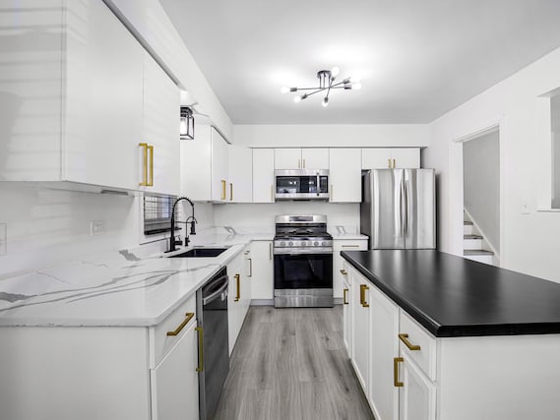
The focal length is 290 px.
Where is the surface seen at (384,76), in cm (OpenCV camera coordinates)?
(96, -123, 267)

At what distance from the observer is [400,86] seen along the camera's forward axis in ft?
9.43

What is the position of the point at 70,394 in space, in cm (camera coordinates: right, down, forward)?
(-68, 60, 98)

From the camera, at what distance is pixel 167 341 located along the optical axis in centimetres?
110

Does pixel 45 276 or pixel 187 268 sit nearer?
pixel 45 276

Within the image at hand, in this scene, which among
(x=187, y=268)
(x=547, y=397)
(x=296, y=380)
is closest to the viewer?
(x=547, y=397)

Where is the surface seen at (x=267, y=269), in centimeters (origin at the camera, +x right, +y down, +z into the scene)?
(-16, 76, 379)

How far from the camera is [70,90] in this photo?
1.03 m

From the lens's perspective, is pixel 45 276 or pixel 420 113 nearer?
pixel 45 276

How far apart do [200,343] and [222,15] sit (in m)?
1.94

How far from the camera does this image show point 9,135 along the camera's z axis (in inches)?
40.7

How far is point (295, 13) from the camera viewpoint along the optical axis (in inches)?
72.2

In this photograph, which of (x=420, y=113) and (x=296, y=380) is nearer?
(x=296, y=380)

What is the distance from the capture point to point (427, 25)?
6.33ft

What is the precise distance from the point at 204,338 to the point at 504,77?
11.0 ft

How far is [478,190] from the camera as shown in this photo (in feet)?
16.0

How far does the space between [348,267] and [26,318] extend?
1774 mm

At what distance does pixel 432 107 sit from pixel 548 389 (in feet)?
10.9

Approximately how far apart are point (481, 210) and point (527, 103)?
2732 millimetres

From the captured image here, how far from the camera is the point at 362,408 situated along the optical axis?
1.79m

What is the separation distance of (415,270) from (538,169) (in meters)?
1.82

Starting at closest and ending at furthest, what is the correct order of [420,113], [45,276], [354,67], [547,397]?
1. [547,397]
2. [45,276]
3. [354,67]
4. [420,113]

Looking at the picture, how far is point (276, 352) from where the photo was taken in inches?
99.1
